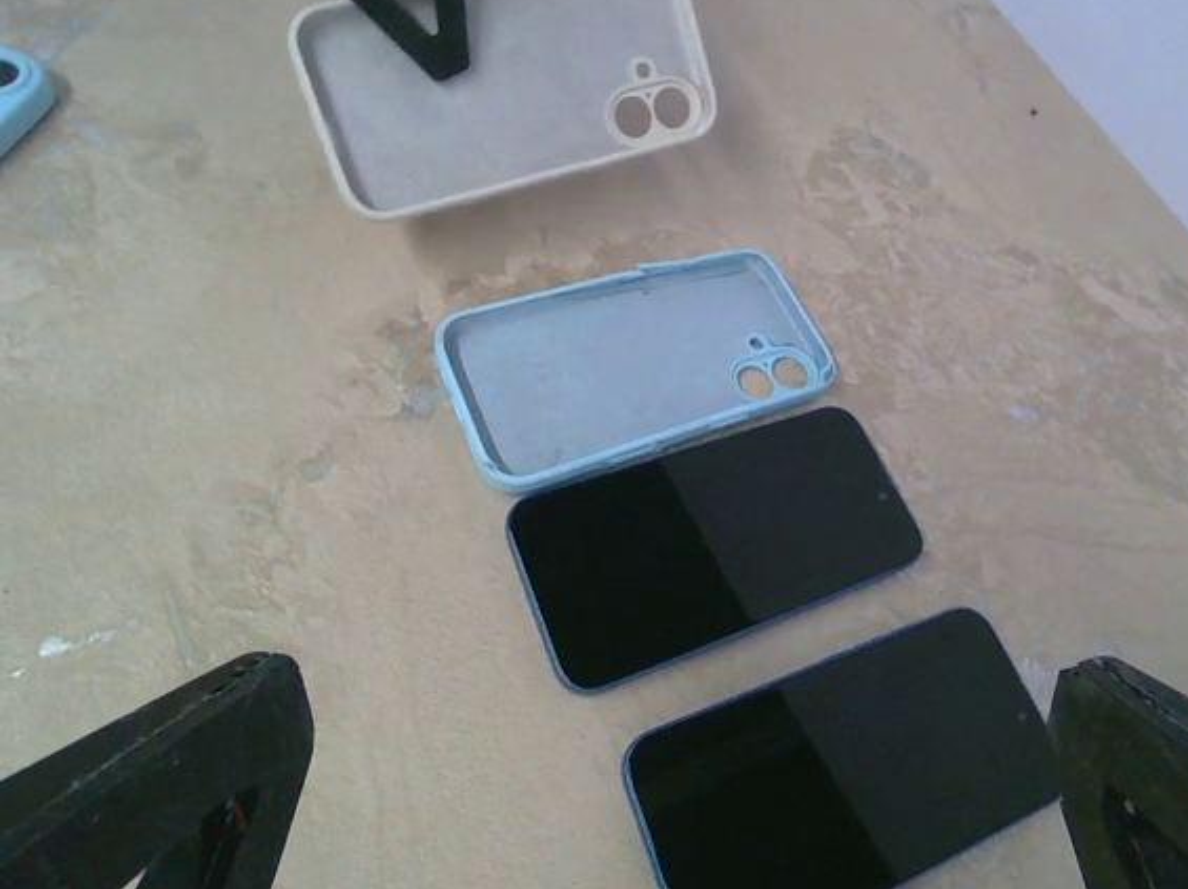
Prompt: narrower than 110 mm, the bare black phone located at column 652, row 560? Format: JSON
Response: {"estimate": true}

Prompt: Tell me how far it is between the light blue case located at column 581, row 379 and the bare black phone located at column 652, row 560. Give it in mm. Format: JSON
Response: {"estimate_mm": 77}

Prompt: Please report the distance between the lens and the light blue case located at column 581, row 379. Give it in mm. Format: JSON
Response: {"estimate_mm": 317}

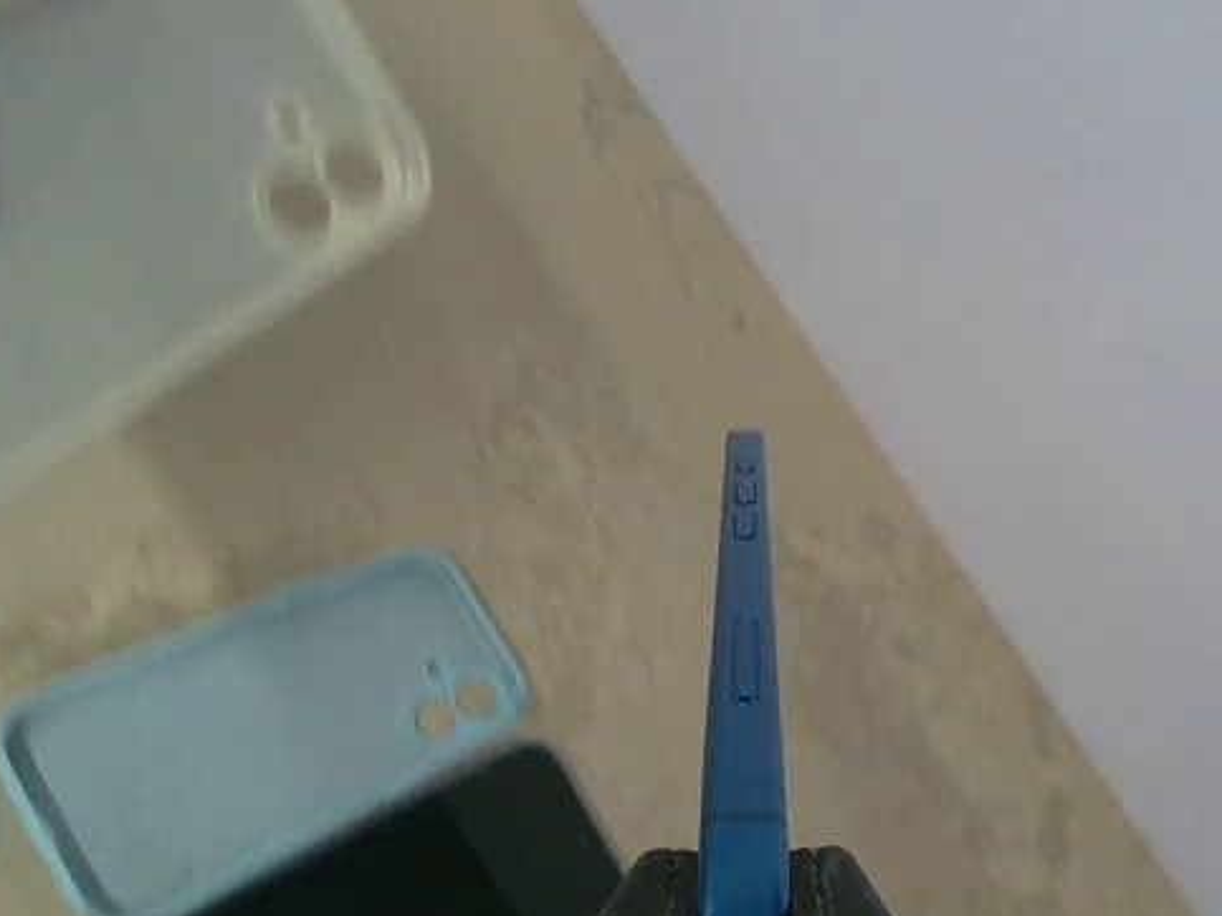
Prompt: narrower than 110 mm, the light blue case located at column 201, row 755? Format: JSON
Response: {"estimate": true}

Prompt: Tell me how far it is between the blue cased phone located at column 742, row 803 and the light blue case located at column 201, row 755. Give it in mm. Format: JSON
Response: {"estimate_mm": 271}

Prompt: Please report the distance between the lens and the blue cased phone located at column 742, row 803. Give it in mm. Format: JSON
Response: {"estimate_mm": 91}

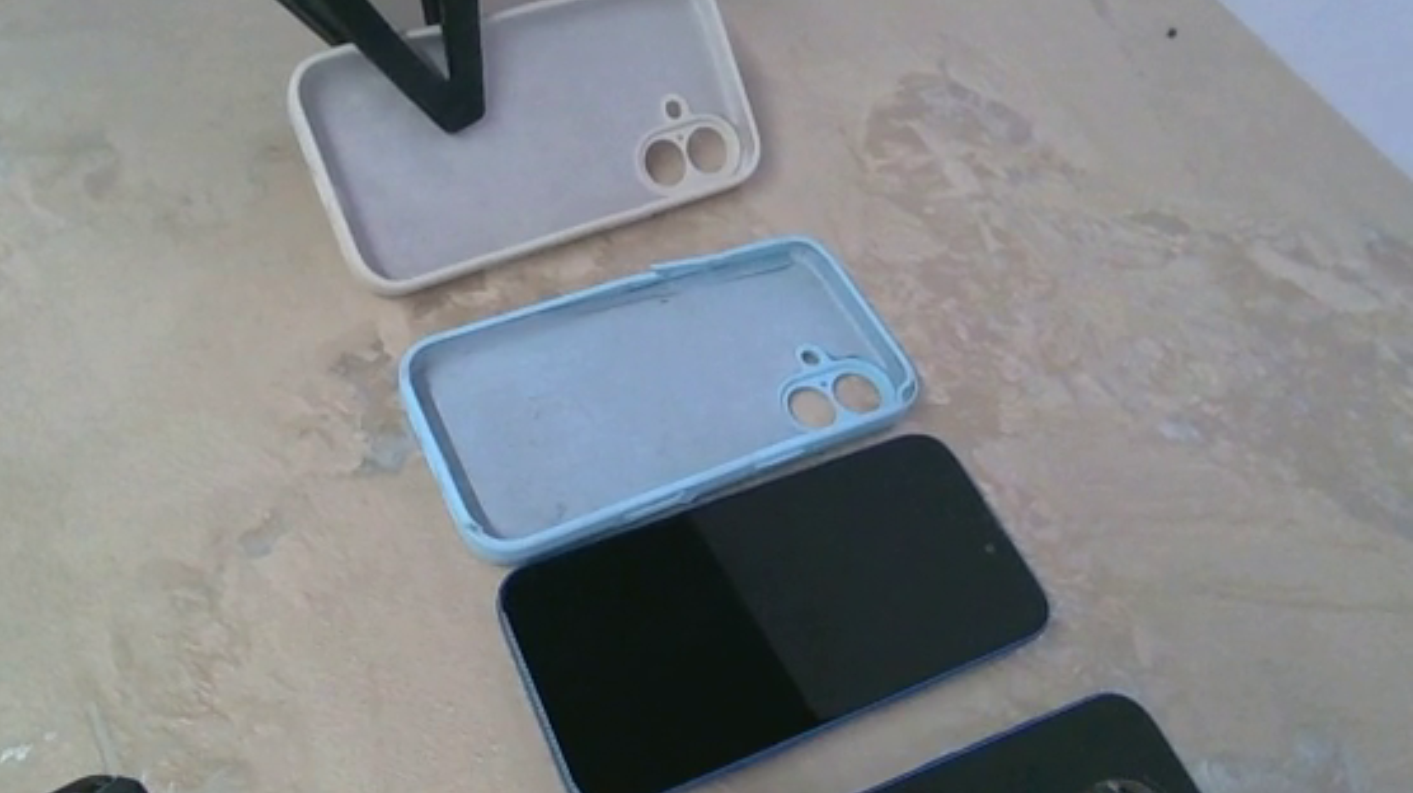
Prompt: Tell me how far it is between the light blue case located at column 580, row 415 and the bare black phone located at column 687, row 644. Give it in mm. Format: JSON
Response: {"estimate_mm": 78}

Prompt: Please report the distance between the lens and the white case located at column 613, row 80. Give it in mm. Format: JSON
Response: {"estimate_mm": 348}

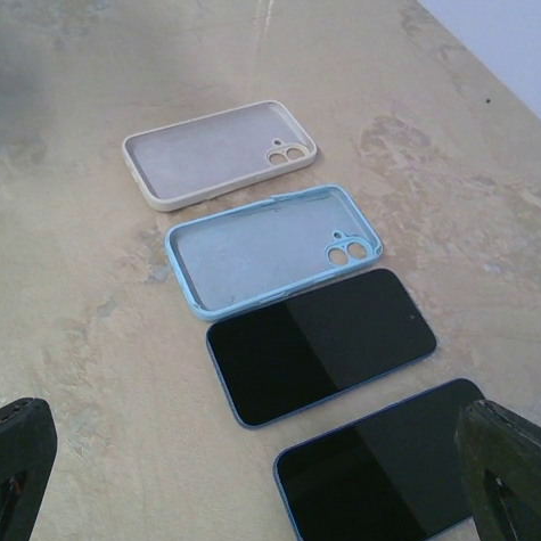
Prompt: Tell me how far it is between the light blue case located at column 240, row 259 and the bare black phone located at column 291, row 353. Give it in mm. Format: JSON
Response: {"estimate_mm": 77}

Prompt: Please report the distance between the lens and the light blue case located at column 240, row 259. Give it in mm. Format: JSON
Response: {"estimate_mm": 318}

